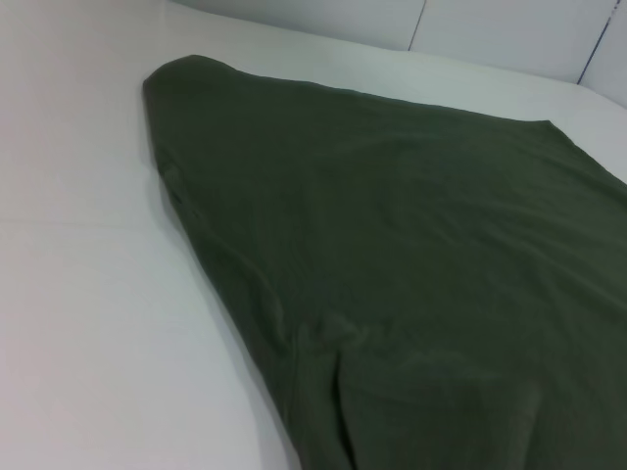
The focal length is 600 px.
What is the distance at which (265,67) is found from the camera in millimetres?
690

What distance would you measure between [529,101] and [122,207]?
726 millimetres

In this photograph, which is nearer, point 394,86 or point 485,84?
point 394,86

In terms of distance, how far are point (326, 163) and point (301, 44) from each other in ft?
1.290

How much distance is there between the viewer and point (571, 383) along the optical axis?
0.323 meters

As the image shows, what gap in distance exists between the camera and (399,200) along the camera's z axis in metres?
0.468

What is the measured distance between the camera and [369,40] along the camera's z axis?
943 millimetres

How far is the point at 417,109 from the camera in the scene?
69.0cm

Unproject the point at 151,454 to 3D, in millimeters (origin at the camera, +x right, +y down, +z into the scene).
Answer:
(-57, 79, 221)

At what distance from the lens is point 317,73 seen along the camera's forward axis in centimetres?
72.8

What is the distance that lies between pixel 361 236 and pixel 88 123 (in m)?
0.219

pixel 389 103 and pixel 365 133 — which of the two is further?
pixel 389 103

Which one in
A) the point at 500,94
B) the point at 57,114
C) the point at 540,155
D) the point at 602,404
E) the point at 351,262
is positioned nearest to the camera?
the point at 602,404

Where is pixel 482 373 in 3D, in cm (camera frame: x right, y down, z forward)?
(9.0, 6.9, 30.8)

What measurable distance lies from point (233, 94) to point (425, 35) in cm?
52.4

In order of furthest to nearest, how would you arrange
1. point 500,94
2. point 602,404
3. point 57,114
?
point 500,94
point 57,114
point 602,404

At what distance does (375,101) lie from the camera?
667mm

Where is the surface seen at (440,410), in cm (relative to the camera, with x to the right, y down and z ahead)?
(6.1, 7.9, 27.4)

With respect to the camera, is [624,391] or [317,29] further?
[317,29]

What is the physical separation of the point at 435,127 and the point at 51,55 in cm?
38.7

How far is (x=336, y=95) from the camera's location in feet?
2.121

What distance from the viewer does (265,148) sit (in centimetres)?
48.1

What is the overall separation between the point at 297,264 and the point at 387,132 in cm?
28.9
